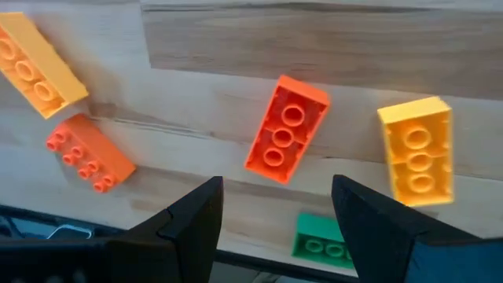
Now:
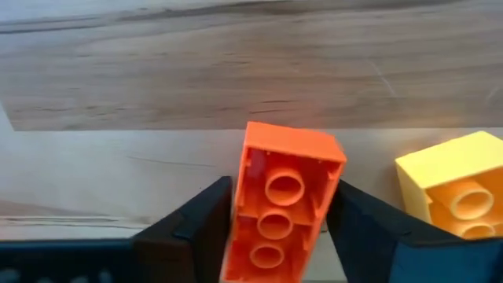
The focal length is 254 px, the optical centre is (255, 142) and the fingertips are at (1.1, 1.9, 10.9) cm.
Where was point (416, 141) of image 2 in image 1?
[395, 99]
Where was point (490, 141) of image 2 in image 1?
[436, 102]
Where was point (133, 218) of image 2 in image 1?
[205, 132]
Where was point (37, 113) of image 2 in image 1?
[165, 58]
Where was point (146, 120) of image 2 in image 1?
[227, 69]
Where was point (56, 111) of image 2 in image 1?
[177, 58]
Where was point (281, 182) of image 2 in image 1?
[291, 111]
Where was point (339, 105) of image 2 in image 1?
[344, 70]
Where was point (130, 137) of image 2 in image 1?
[216, 78]
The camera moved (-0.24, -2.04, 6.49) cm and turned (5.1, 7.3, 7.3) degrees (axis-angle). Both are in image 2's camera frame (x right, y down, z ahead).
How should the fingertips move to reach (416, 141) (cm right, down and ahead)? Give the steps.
Same point in image 1: (395, 99)
Lens distortion: small
Corrected for the turn = (395, 99) rotated by (-5.1, -7.3, -7.3) degrees = (349, 110)
Parallax in x = 349 - 416 = -67 px
Pixels from centre = 349 - 255 = 94 px
Depth = (focal length * move right - pixels from centre * move ahead) / parallax = (254 * (-0.24) - 94 * 6.49) / (-67) = (-60.96 - 610.06) / (-67) = -671.02 / (-67) = 10.0 cm
Right of the camera = (x - centre x) * depth / focal length = (416 - 255) * 10.0 / 254 = 6.3 cm
Down from the camera = (y - centre y) * depth / focal length = (141 - 142) * 10.0 / 254 = 0.0 cm
From the fingertips = (right, down, depth) - fingertips = (6.3, 0.0, 10.0) - (1.1, 1.9, 10.9) = (5.2, -1.9, -0.9) cm
Between the fingers? no
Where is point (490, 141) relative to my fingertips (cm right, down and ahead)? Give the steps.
Same point in image 1: (436, 102)
Lens distortion: small
Corrected for the turn = (436, 102) rotated by (-5.1, -7.3, -7.3) degrees = (385, 108)
Parallax in x = 385 - 490 = -105 px
Pixels from centre = 385 - 255 = 130 px
Depth = (focal length * move right - pixels from centre * move ahead) / parallax = (254 * (-0.24) - 130 * 6.49) / (-105) = (-60.96 - 843.7) / (-105) = -904.66 / (-105) = 8.6 cm
Right of the camera = (x - centre x) * depth / focal length = (490 - 255) * 8.6 / 254 = 8.0 cm
Down from the camera = (y - centre y) * depth / focal length = (141 - 142) * 8.6 / 254 = 0.0 cm
From the fingertips = (right, down, depth) - fingertips = (8.0, 0.0, 8.6) - (1.1, 1.9, 10.9) = (6.9, -1.9, -2.3) cm
Between the fingers? no
